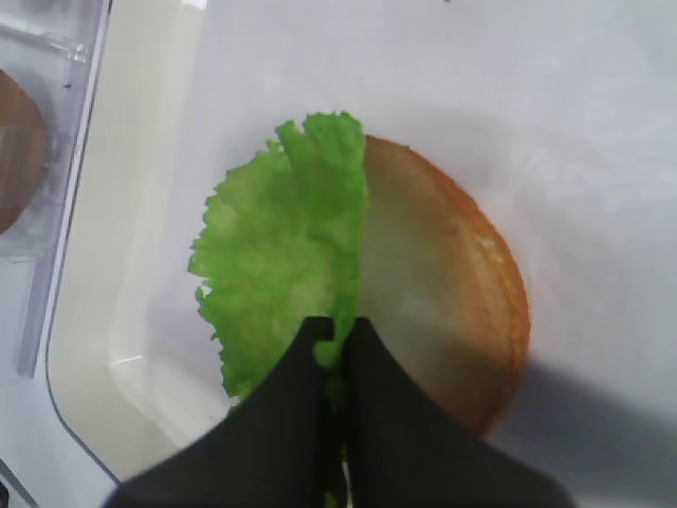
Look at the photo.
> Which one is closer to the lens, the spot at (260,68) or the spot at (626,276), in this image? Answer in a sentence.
That's the spot at (626,276).
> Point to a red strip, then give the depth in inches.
I'd need a view that shows the red strip, and this one doesn't.
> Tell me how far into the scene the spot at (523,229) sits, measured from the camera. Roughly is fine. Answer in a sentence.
It's roughly 5 inches from the lens.
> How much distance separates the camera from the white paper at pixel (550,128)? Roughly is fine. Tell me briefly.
Estimated at 5 inches.
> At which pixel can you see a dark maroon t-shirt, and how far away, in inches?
The camera can't see the dark maroon t-shirt from here.
